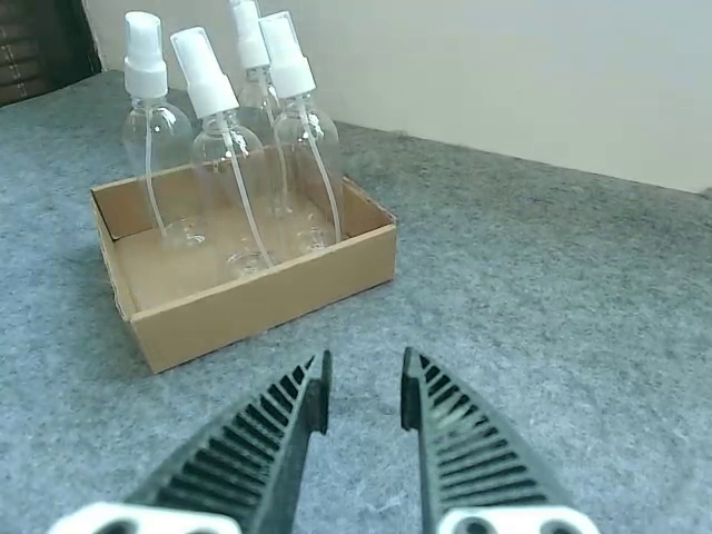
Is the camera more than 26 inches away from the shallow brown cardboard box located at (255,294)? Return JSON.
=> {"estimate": false}
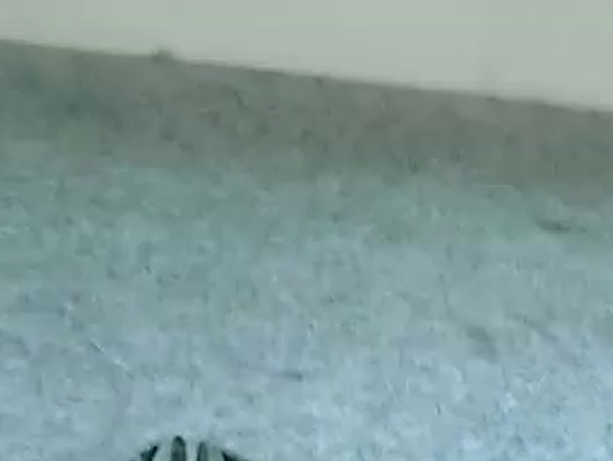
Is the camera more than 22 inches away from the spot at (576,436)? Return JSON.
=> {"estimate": false}
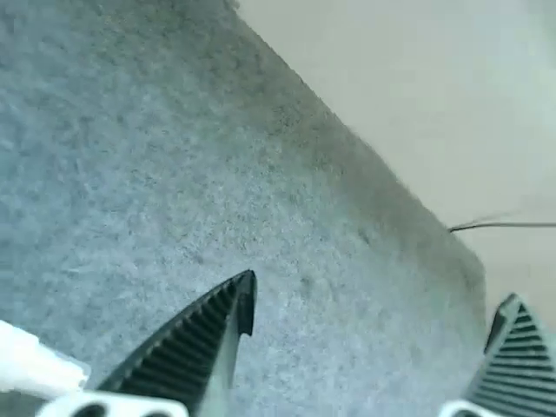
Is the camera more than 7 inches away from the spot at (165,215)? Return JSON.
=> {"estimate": true}
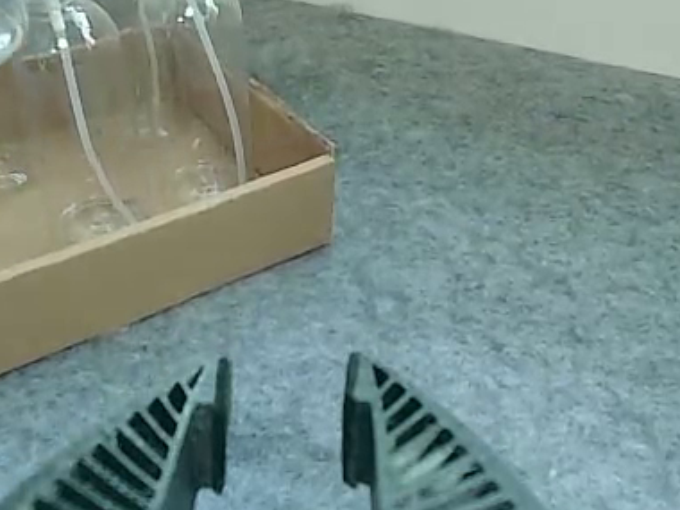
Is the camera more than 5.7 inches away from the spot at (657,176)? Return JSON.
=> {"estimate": true}
